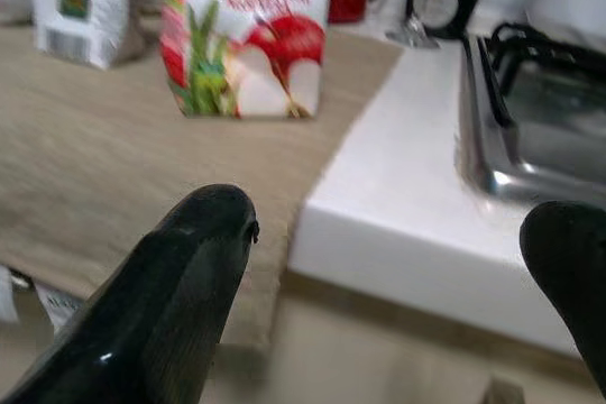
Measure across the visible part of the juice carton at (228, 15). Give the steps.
Physical size ≈ 8.3 cm
Edge pixels: (162, 15), (327, 15)
Size in the image = 327 − 162 = 165 px
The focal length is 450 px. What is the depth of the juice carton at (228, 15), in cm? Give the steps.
Depth = focal length × physical size ÷ size in the image = 450 × 8.3 ÷ 165 = 22.6 cm
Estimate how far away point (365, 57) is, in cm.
38.6
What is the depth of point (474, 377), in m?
0.204
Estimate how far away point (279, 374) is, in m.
0.232
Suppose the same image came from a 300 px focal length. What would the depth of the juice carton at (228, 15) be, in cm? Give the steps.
Depth = focal length × physical size ÷ size in the image = 300 × 8.3 ÷ 165 = 15.1 cm
